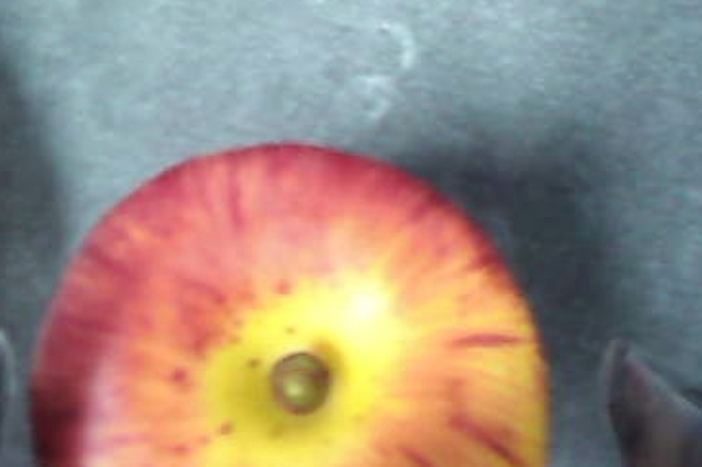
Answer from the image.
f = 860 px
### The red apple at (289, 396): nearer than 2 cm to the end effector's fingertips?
nope

